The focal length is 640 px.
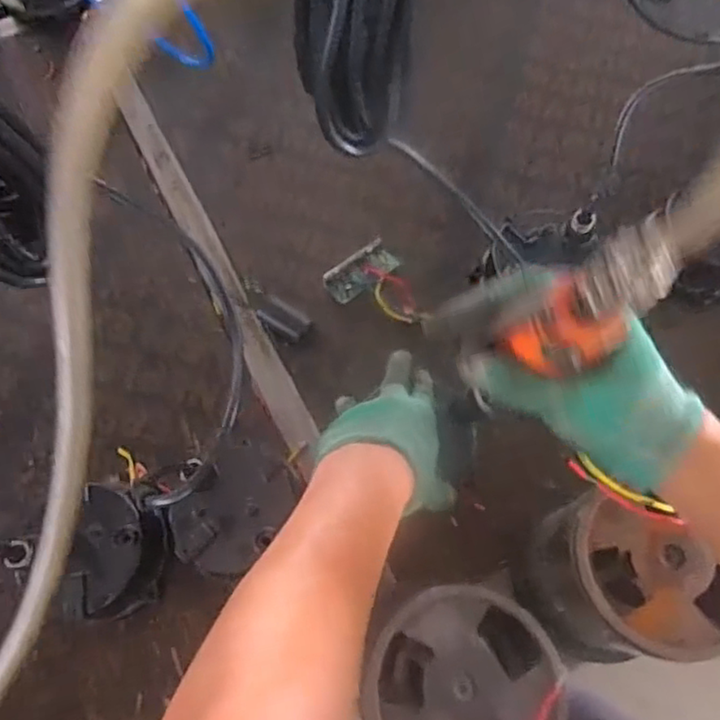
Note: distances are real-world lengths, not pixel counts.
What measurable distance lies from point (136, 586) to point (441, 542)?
0.927 ft

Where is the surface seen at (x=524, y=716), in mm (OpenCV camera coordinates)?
(96, 208, 372)

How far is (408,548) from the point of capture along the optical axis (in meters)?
0.61

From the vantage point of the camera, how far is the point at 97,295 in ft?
2.22

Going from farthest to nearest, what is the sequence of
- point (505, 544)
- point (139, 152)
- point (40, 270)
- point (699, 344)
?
1. point (139, 152)
2. point (699, 344)
3. point (505, 544)
4. point (40, 270)

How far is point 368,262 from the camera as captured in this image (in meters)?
0.70

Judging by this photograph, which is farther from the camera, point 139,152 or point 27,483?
point 139,152

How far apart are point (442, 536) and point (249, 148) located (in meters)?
0.51

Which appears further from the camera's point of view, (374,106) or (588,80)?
(588,80)

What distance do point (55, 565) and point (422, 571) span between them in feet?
1.44

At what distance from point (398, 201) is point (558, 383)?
1.476 feet

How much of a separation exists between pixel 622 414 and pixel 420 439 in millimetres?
192

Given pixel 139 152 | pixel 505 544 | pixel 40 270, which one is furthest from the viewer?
pixel 139 152

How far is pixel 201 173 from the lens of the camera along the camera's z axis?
30.38 inches

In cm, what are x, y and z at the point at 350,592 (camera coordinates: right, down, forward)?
(-0.5, 12.2, 33.6)

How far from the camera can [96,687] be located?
558 mm

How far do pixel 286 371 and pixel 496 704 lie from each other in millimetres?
387

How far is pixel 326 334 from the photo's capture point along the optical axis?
0.69 meters

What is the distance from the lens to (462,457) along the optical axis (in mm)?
611

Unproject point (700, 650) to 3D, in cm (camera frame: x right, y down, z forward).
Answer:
(20.1, 17.1, 37.5)

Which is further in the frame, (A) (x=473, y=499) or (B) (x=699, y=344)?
(B) (x=699, y=344)

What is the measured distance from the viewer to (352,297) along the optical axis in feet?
2.29

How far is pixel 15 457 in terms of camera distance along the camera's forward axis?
0.63m
